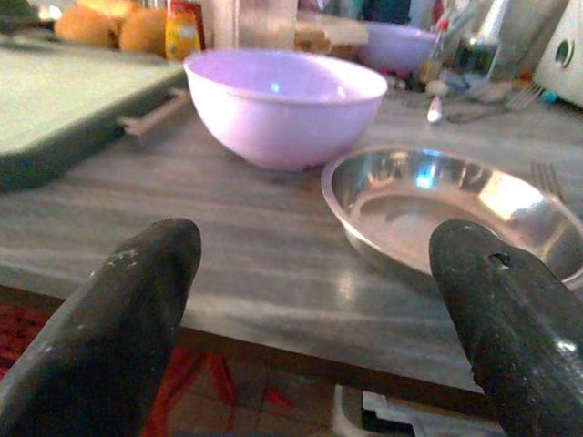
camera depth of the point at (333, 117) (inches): 8.5
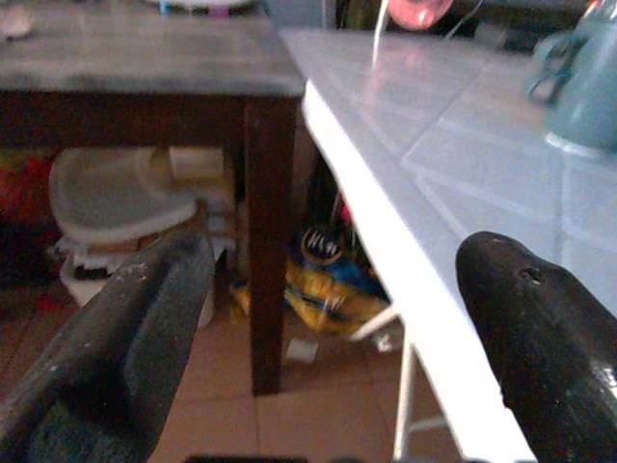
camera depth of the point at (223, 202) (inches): 39.7
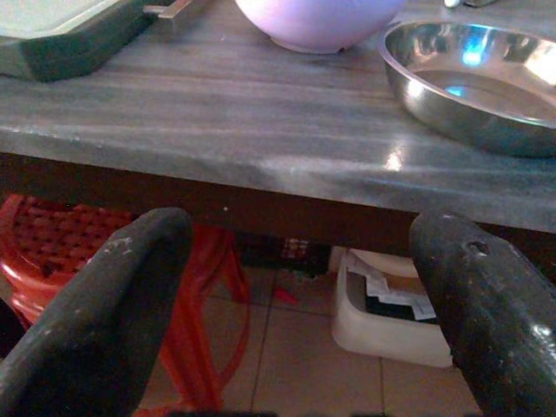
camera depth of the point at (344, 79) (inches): 9.0
